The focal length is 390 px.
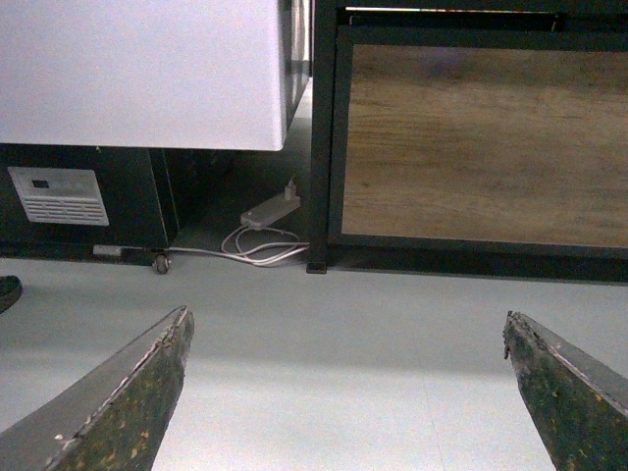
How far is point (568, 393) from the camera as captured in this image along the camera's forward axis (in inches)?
3.05

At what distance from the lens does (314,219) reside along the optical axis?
95.7 centimetres

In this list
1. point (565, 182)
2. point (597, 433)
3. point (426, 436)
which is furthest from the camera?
point (565, 182)

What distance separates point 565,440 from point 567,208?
1045mm

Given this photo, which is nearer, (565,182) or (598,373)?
(598,373)

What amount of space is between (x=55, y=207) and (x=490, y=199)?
1.073m

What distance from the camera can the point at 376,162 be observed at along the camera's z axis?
904mm

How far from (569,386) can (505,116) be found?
2.915ft

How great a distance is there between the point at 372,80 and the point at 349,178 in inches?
8.67

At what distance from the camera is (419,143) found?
0.877m

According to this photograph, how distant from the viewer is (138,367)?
74 mm

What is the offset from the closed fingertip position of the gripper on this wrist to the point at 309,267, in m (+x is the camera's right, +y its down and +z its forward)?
(-0.019, 0.048, 0.913)

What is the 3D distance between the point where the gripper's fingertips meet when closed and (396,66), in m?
0.801

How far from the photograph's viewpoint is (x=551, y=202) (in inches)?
37.05

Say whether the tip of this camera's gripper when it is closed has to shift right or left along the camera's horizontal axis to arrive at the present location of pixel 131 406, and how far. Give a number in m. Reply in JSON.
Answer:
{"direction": "left", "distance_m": 0.043}

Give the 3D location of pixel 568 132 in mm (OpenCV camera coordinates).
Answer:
(557, -234, 848)

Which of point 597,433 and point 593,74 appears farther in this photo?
point 593,74

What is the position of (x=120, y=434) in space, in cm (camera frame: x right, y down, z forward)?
(-3.5, 3.5, 6.9)

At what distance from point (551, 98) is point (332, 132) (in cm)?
46.2

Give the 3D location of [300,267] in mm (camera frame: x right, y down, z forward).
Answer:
(-34, 71, 1027)

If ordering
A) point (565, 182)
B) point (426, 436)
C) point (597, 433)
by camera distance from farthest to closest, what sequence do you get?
point (565, 182) → point (426, 436) → point (597, 433)

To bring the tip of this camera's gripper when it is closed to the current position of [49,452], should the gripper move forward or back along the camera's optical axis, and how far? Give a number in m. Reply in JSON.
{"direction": "back", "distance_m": 0.046}

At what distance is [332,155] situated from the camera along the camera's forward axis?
87.1 cm

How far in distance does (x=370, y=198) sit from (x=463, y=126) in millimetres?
262

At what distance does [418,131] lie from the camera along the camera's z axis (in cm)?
86.3

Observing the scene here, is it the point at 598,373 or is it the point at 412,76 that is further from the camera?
the point at 412,76

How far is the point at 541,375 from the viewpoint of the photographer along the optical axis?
3.35 inches
